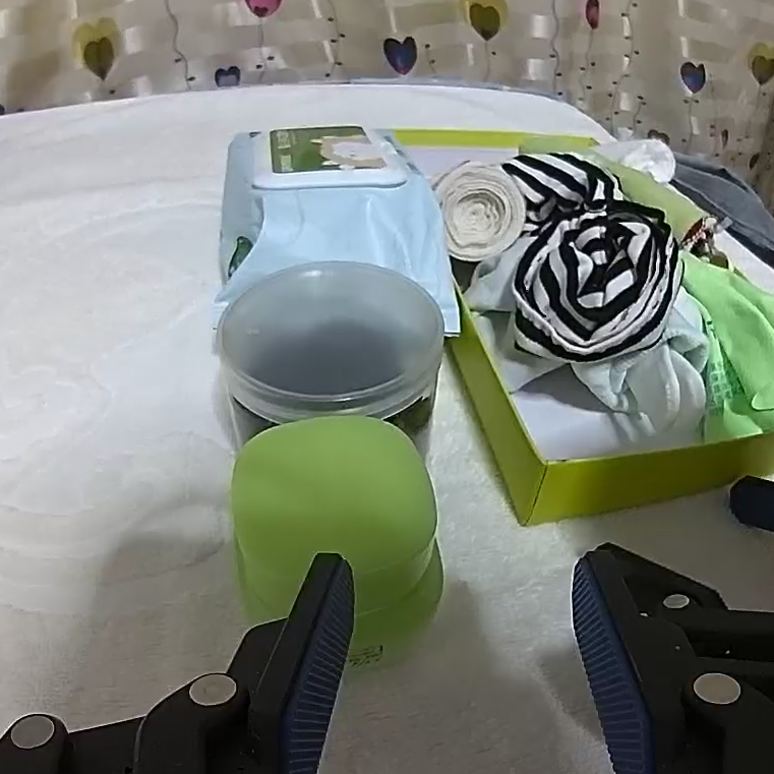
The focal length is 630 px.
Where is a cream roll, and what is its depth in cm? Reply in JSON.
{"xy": [476, 215], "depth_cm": 25.7}
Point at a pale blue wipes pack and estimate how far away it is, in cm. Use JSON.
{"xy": [326, 215], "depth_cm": 22.8}
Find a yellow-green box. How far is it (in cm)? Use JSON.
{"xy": [664, 474], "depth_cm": 21.4}
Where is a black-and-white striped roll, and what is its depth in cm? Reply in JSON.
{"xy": [596, 266], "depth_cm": 21.9}
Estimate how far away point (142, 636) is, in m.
0.164
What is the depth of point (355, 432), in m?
0.154
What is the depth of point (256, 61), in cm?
64.6
